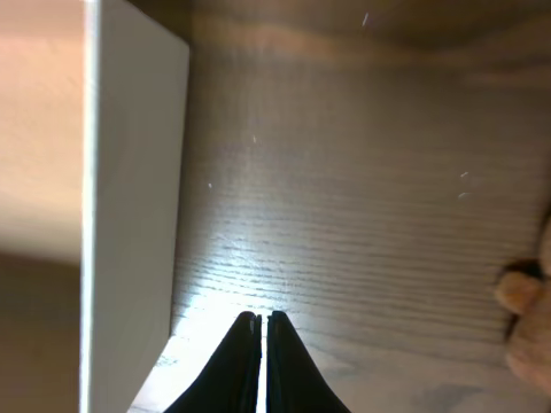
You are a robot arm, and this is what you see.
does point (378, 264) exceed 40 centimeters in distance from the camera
Nope

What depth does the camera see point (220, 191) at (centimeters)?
22.0 centimeters

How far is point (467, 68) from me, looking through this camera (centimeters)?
19.8 centimeters

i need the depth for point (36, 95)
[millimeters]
213 millimeters

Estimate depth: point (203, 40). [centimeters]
20.2 centimeters

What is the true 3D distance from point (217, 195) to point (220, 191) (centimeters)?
0.4 centimeters

